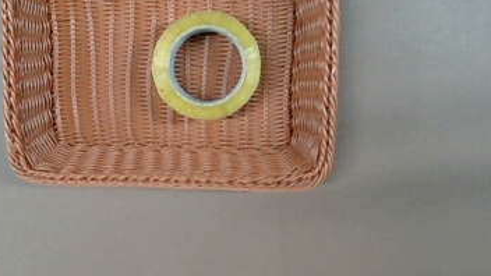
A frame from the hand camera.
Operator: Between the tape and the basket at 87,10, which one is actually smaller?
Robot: The tape.
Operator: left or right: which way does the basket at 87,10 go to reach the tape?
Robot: Right.
